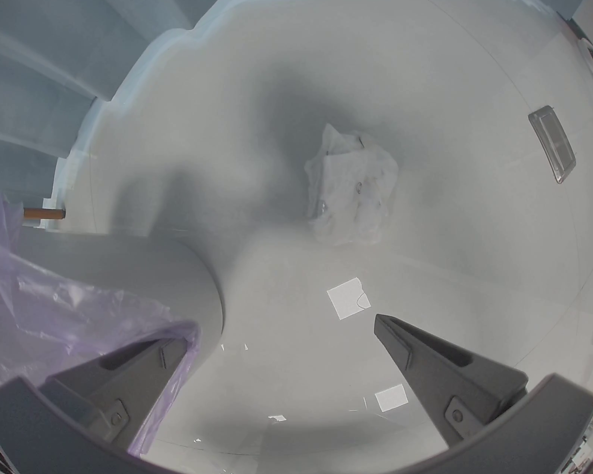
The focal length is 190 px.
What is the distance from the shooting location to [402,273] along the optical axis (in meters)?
0.191

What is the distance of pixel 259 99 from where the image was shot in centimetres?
20.7

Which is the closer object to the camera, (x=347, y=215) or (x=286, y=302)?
(x=347, y=215)

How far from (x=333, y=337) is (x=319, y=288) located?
61 mm

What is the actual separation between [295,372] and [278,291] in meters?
0.108

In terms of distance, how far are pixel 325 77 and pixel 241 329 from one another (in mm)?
329

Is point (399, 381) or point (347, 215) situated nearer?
point (347, 215)

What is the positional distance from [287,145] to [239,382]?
1.032 feet

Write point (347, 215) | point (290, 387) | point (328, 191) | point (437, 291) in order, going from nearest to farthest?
point (328, 191), point (347, 215), point (437, 291), point (290, 387)

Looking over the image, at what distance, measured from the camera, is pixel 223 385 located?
23.0 centimetres

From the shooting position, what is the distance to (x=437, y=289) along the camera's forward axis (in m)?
0.184

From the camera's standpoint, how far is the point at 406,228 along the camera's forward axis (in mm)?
189

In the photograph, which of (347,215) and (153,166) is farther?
(153,166)

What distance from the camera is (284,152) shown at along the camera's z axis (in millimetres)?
207

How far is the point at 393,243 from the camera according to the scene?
19.2cm

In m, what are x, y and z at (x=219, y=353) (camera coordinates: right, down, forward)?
(-0.102, 0.159, 0.229)

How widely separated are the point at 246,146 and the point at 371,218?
164mm

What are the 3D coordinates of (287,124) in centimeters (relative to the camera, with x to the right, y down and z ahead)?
(-1.0, -13.0, 20.4)

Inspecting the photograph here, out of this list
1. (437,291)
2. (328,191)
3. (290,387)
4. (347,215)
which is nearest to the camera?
(328,191)

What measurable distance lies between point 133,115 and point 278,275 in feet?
1.243

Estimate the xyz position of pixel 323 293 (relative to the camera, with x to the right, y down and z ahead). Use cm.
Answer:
(2.9, 6.2, 20.6)

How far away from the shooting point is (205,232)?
0.742 ft

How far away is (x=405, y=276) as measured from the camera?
0.625ft
